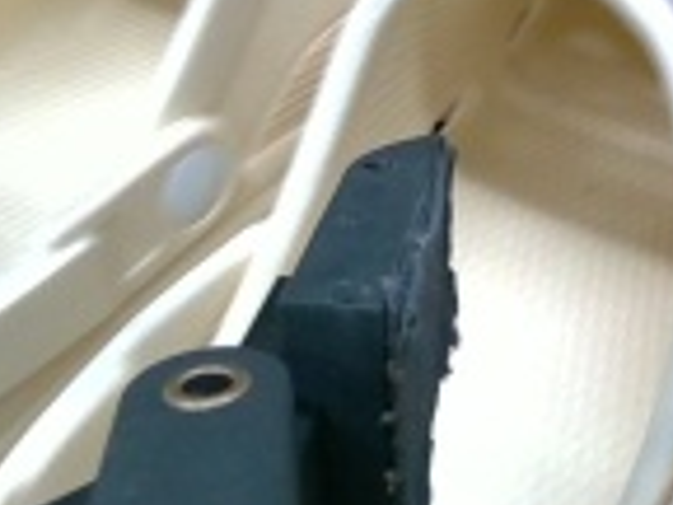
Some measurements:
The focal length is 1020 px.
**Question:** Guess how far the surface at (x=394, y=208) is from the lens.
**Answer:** The camera sees the surface at (x=394, y=208) at a depth of 8.7 cm.

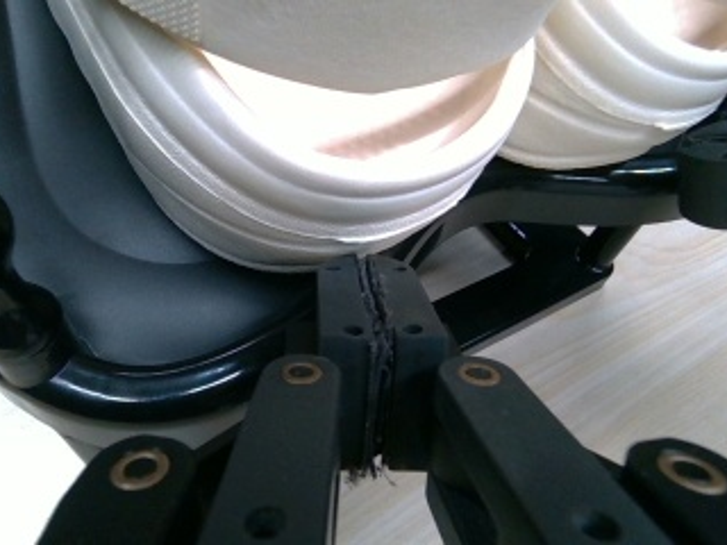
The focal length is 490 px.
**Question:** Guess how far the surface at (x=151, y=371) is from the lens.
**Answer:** The camera sees the surface at (x=151, y=371) at a depth of 10.4 cm.

